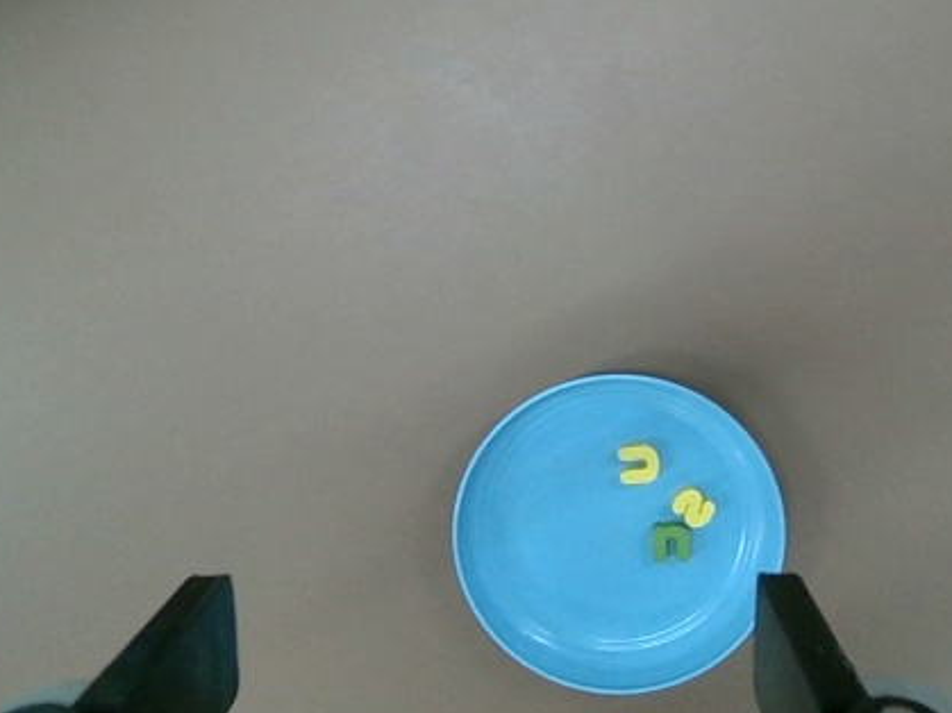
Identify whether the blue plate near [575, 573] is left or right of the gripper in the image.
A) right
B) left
A)

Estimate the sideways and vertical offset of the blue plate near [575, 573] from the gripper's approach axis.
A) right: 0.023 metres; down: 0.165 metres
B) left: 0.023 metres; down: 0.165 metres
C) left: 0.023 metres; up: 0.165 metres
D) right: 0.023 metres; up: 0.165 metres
A)

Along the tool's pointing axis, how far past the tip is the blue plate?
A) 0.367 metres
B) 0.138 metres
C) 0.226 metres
A)

